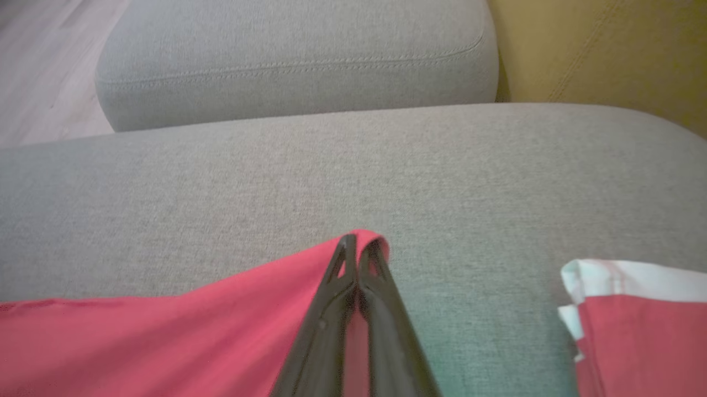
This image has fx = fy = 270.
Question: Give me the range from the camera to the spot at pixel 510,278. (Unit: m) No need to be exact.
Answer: 0.15m

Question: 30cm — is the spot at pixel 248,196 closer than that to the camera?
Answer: Yes

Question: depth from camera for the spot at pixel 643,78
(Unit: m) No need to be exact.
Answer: 0.26m

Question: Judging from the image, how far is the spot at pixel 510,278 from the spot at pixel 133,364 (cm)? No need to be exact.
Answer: 19cm

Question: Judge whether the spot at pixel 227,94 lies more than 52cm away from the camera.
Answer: No

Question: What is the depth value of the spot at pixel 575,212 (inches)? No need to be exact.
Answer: 6in

